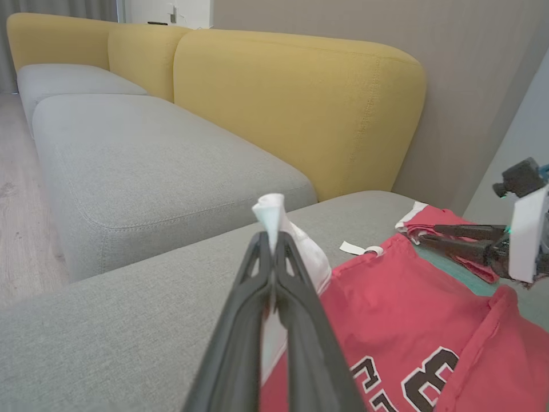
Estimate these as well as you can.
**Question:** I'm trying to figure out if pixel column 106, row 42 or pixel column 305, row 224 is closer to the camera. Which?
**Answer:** pixel column 305, row 224

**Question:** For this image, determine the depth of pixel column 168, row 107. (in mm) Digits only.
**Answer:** 1188

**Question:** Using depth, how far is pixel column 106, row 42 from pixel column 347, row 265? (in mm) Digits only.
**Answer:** 2585

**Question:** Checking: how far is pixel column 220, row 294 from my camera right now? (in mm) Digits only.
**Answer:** 299

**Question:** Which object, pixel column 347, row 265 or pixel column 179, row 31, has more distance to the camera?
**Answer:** pixel column 179, row 31

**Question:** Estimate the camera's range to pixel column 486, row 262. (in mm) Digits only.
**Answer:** 368

